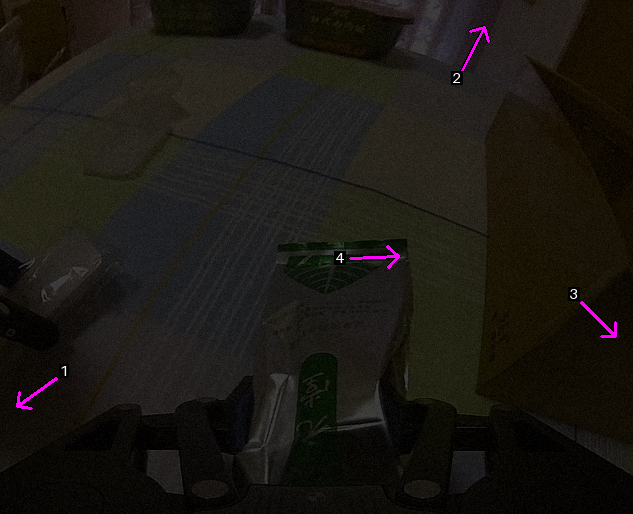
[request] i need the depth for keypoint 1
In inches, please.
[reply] The range from the camera to keypoint 1 is 5.5 inches.
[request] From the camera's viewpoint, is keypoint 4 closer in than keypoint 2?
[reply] yep
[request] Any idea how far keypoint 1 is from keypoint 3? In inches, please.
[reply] Measured point to point, keypoint 1 and keypoint 3 are 12.3 inches apart.
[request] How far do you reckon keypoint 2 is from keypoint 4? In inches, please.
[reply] Taking depth into account, keypoint 2 and keypoint 4 are 56.2 inches apart.
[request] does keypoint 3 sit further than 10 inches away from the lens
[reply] nope
